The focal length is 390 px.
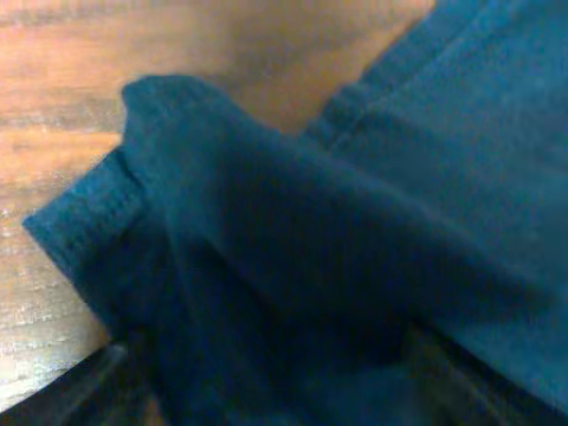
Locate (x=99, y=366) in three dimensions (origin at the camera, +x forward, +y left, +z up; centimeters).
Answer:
(7.0, 3.4, -2.8)

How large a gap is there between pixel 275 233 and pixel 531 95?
9.8 centimetres

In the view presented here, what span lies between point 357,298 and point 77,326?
2.89 inches

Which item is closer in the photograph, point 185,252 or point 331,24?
point 185,252

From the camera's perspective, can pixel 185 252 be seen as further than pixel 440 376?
Yes

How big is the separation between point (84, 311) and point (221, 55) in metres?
0.083

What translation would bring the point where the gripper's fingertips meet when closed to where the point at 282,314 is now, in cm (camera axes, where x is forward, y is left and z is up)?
(0.7, -0.2, 0.8)

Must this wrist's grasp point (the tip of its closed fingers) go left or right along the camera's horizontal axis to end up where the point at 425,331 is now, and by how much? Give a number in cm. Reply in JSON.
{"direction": "right", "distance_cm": 3.5}

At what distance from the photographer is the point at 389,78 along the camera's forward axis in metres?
0.123

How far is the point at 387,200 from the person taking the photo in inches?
4.29

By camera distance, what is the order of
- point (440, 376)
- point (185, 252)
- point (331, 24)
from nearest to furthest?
point (440, 376), point (185, 252), point (331, 24)

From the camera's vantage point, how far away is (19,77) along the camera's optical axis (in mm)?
104

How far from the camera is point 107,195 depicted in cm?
9.9

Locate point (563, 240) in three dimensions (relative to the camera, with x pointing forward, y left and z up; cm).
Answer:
(11.9, -8.6, -0.9)

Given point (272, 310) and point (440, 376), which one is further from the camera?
point (272, 310)

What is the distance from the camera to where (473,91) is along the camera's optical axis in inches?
4.90

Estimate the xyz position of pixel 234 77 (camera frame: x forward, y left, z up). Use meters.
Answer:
(0.117, 0.015, 0.042)

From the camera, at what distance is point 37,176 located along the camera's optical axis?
3.98 inches

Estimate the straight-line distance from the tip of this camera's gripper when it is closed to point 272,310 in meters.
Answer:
0.011

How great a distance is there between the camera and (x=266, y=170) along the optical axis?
0.104m

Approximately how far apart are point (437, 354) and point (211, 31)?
0.108m

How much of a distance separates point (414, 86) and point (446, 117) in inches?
0.55

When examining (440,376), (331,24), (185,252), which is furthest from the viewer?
(331,24)

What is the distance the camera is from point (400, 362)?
0.342 feet

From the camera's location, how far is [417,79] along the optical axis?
0.405 feet

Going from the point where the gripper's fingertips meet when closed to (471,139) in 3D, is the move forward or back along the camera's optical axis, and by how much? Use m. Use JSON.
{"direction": "forward", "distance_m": 0.026}

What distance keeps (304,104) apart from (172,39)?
4.5 centimetres
